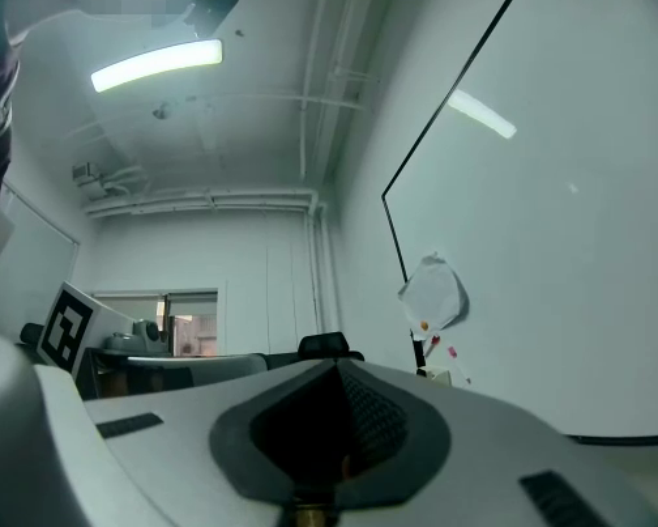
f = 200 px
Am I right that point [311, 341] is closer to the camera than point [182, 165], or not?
yep

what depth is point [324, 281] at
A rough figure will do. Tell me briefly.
Roughly 2.5 m from the viewpoint.

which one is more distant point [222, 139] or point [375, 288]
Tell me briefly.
It would be point [222, 139].

